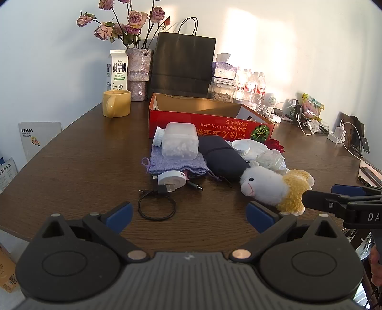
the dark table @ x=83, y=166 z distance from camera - 11.1 inches
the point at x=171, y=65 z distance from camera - 27.2 inches
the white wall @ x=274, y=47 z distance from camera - 29.6 inches
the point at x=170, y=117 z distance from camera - 15.4 inches
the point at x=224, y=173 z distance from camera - 11.6 inches
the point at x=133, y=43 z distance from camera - 23.9 inches
